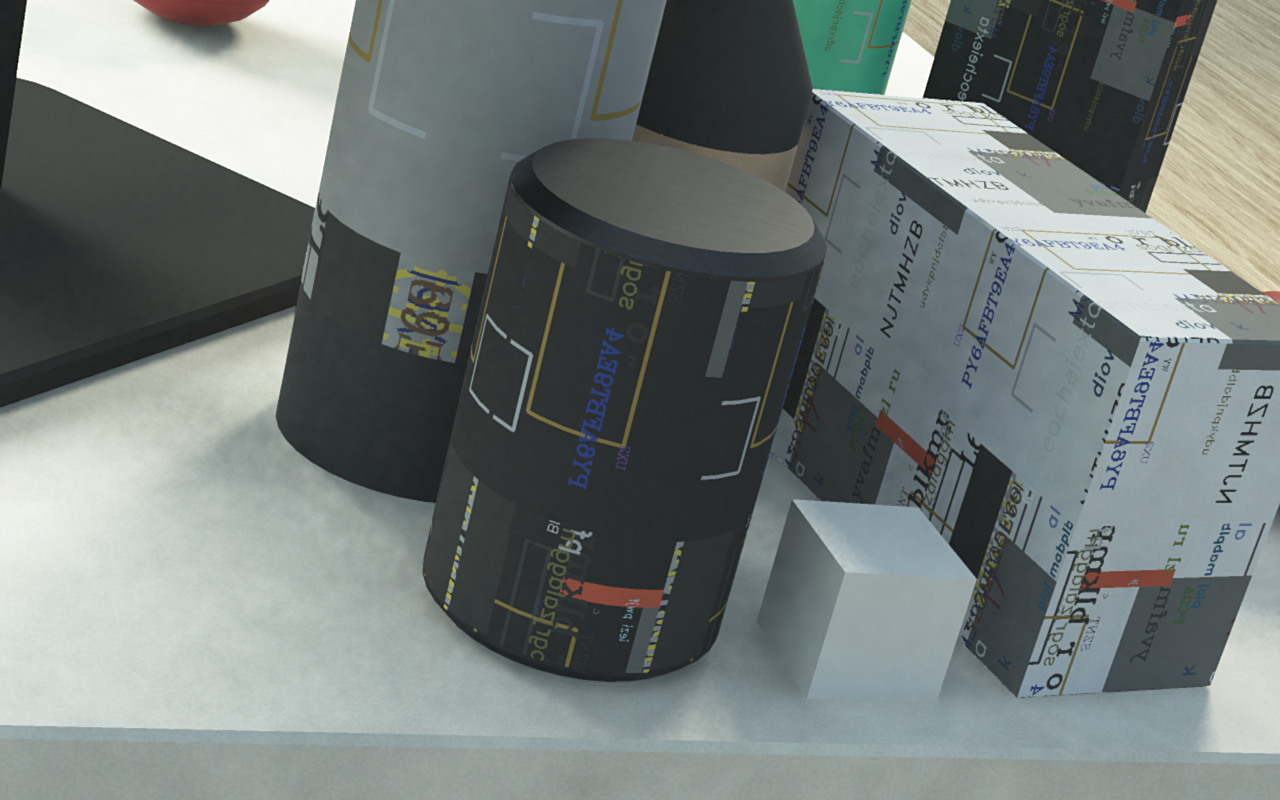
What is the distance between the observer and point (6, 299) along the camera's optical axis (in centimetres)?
67.0

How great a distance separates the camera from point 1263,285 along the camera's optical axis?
3.63 meters

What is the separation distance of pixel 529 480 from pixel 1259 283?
3216mm

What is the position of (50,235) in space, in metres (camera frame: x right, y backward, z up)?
(-0.170, -0.716, 0.047)

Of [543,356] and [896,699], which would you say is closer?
[543,356]

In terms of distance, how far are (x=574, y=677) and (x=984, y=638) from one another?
116 millimetres

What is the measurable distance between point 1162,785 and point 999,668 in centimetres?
4.9

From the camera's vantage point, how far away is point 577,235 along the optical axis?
0.54m

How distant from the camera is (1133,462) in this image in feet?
1.96

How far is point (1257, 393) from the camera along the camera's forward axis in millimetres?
606

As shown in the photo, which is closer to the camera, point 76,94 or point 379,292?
point 379,292

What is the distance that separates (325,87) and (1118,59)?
0.29m

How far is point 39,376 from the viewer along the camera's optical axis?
640 millimetres

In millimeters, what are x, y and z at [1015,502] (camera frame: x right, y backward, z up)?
(94, -621, -26)

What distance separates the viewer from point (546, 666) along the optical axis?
574 millimetres

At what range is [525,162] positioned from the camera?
0.56 metres

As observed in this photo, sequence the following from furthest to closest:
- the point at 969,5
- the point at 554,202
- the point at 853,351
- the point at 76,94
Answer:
the point at 969,5
the point at 76,94
the point at 853,351
the point at 554,202

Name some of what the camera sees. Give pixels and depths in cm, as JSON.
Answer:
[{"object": "can", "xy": [619, 406], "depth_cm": 54.6}, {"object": "box", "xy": [1034, 391], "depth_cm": 61.5}]
